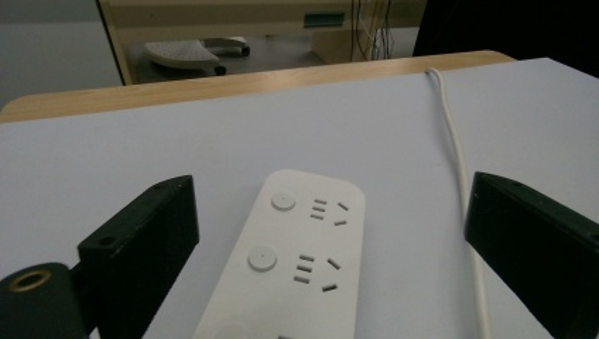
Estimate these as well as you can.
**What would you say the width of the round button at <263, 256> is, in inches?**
0.5

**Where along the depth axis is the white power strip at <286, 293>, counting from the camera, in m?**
0.145

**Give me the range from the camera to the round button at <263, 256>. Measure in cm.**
15.7

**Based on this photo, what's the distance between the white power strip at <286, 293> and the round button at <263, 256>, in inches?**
0.9

